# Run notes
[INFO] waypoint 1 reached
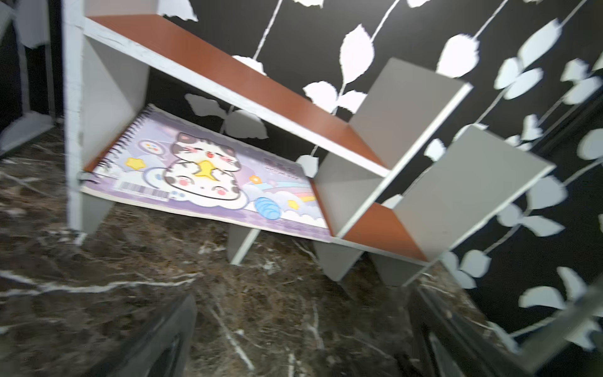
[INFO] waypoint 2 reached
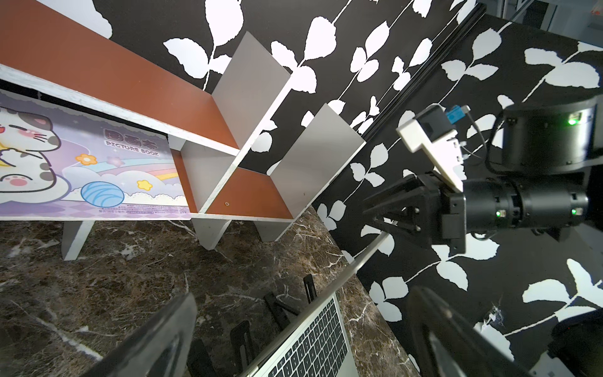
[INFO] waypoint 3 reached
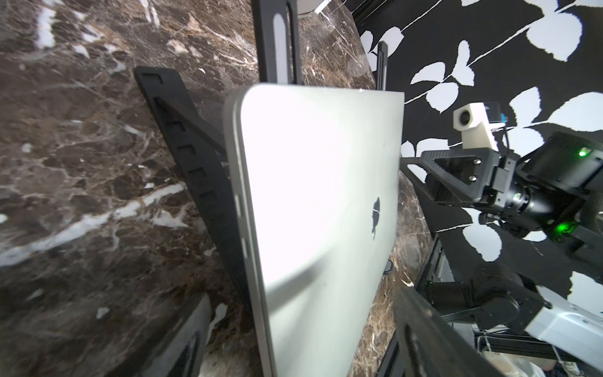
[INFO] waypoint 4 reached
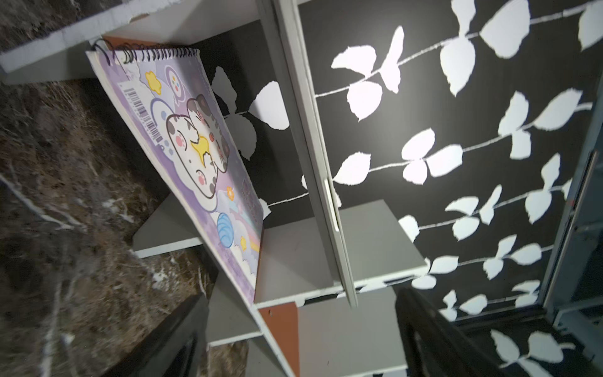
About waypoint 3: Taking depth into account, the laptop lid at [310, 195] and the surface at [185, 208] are 4 inches apart.
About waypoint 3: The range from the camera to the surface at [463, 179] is 10 inches.
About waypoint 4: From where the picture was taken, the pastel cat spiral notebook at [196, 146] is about 9 inches away.
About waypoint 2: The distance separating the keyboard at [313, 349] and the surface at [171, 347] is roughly 13 inches.
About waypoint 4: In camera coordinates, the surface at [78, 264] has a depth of 8 inches.
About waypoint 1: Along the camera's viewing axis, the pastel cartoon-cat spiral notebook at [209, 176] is 11 inches out.
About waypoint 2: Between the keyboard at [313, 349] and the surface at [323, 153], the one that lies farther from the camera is the surface at [323, 153].
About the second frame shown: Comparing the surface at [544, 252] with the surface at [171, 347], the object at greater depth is the surface at [544, 252].
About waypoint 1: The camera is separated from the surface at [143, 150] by 10 inches.
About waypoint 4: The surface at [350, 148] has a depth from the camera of 21 inches.
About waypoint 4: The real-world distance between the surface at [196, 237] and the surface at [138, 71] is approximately 6 inches.
